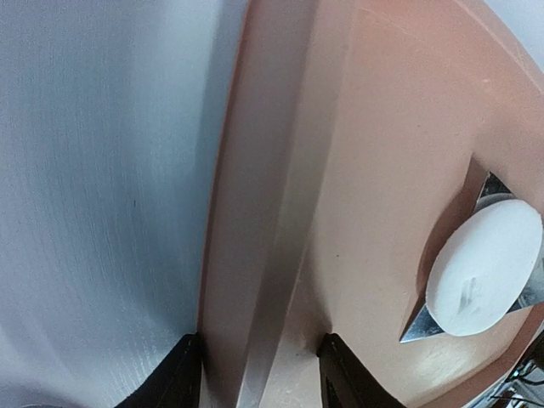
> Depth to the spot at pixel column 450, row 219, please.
92 mm
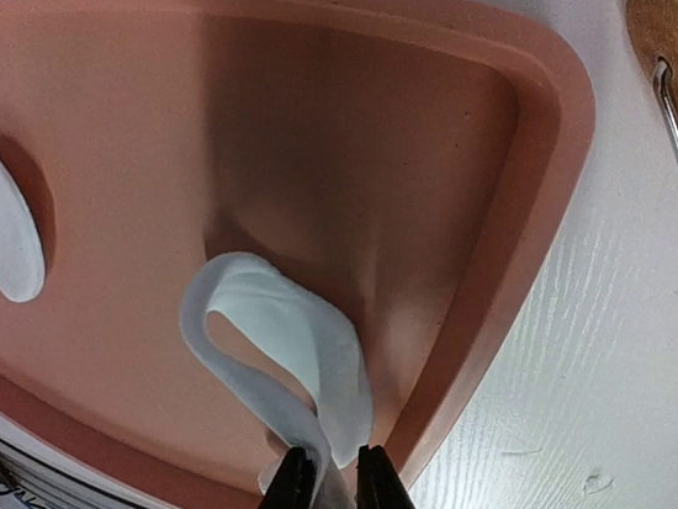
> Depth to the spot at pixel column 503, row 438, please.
160 mm
